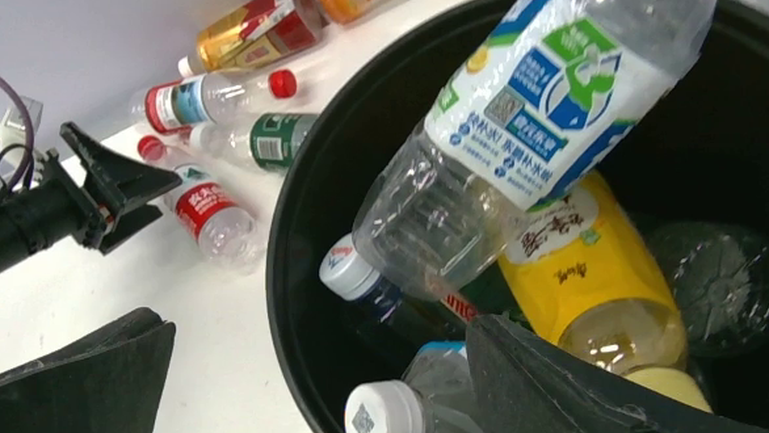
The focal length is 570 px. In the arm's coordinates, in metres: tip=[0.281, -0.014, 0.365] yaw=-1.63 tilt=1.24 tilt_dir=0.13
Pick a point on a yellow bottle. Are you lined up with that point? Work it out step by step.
Yellow bottle: pixel (579, 270)
Going straight down, the gripper lands at: (437, 359)
Error right in the picture ≈ 0.058 m
Error up in the picture ≈ 0.032 m
Picture right, in the arm's axes = (cos(yaw), sin(yaw)) = (cos(-1.63), sin(-1.63)) = (-0.059, -0.998)
Picture up, in the arm's axes = (-sin(yaw), cos(yaw)) = (0.998, -0.059)
Move = error right * picture right + error up * picture up = 0.058 * (-0.059, -0.998) + 0.032 * (0.998, -0.059) = (0.029, -0.060) m
New position = tip + move = (0.281, -0.014) + (0.029, -0.060) = (0.310, -0.074) m
Distance to move = sqrt(0.029^2 + (-0.060)^2) = 0.067 m
Lined up (within 0.02 m)? 0.067 >= 0.02, so no
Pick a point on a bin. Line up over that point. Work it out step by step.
Bin: pixel (753, 152)
Going straight down, the gripper lands at: (437, 359)
Error right in the picture ≈ 0.131 m
Error up in the picture ≈ 0.086 m
Picture right, in the arm's axes = (cos(yaw), sin(yaw)) = (cos(-1.63), sin(-1.63)) = (-0.059, -0.998)
Picture up, in the arm's axes = (-sin(yaw), cos(yaw)) = (0.998, -0.059)
Move = error right * picture right + error up * picture up = 0.131 * (-0.059, -0.998) + 0.086 * (0.998, -0.059) = (0.078, -0.136) m
New position = tip + move = (0.281, -0.014) + (0.078, -0.136) = (0.359, -0.150) m
Distance to move = sqrt(0.078^2 + (-0.136)^2) = 0.157 m
Lined up to begin with (within 0.02 m)? 0.157 >= 0.02, so no
